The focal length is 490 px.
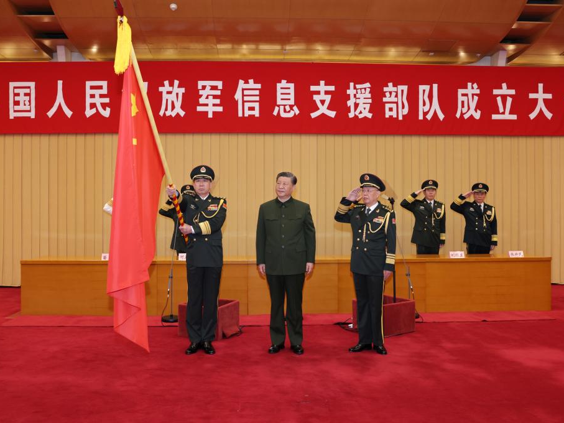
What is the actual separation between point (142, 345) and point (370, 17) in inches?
199

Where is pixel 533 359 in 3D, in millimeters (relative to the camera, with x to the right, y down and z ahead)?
(1863, 1097, 3619)

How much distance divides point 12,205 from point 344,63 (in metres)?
5.22

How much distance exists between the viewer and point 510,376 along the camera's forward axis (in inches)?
128

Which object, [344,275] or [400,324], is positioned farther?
[344,275]

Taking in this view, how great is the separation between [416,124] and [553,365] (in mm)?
4249

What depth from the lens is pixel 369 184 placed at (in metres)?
3.86

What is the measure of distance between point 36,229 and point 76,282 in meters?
2.48

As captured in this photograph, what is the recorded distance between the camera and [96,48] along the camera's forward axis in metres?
6.89

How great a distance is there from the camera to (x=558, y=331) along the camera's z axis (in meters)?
4.48

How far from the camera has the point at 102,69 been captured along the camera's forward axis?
6.83 m

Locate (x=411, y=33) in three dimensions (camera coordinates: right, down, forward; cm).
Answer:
(173, -238, 655)

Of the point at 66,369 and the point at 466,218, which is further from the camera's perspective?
the point at 466,218

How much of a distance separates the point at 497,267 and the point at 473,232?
722 mm

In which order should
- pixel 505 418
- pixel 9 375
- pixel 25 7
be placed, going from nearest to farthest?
pixel 505 418 < pixel 9 375 < pixel 25 7

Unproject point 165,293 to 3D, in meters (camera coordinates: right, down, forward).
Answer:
(-1.22, 0.86, 5.07)

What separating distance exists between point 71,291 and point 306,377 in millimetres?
3020

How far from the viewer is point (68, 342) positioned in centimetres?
409

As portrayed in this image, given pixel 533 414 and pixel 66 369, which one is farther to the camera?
pixel 66 369

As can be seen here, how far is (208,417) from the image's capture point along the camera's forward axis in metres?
2.57

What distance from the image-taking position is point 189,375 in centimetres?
324

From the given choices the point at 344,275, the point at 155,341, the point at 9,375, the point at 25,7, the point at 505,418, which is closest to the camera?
the point at 505,418

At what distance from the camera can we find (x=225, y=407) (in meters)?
2.71
